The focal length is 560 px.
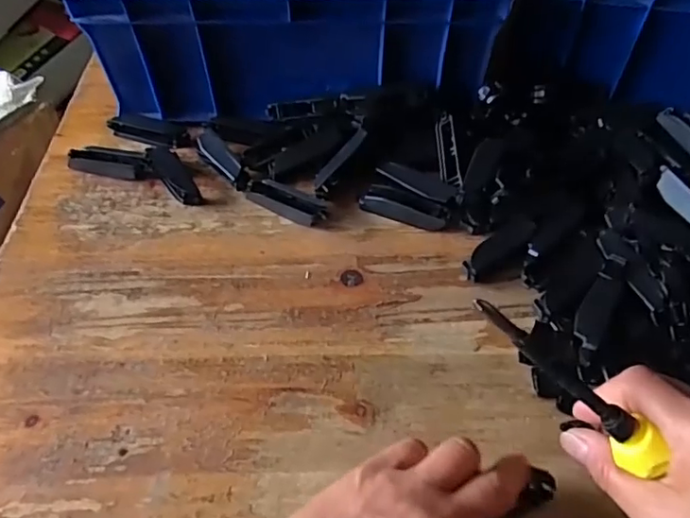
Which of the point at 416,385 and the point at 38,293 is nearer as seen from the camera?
the point at 416,385

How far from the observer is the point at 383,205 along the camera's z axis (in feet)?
1.399

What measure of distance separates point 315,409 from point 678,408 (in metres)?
0.192

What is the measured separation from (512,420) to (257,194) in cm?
24.5

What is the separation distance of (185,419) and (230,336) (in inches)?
2.30

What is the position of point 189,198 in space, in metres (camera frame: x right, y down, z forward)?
(-0.122, -0.048, 0.436)

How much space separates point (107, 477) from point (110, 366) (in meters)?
0.069

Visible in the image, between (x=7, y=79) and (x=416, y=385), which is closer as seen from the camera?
(x=416, y=385)

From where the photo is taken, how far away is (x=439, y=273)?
0.404 metres

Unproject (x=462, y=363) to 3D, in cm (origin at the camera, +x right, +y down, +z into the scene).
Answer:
(7.6, 6.6, 36.3)

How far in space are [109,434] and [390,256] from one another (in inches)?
8.49

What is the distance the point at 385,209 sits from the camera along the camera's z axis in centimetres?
42.6

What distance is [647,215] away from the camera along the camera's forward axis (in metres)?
0.407

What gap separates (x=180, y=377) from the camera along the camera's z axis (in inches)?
13.98

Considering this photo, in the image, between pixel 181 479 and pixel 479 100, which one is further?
pixel 479 100

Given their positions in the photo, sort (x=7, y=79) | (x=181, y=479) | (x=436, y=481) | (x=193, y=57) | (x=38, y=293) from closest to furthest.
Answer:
(x=436, y=481) < (x=181, y=479) < (x=38, y=293) < (x=193, y=57) < (x=7, y=79)

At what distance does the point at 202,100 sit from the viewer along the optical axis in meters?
0.479

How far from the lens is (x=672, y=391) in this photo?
242 mm

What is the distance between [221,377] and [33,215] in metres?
0.216

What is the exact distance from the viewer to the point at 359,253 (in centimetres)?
41.4

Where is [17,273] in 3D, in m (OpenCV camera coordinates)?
(-0.234, 0.010, 0.401)

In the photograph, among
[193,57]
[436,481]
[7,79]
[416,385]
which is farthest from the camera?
[7,79]

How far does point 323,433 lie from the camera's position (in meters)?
0.335
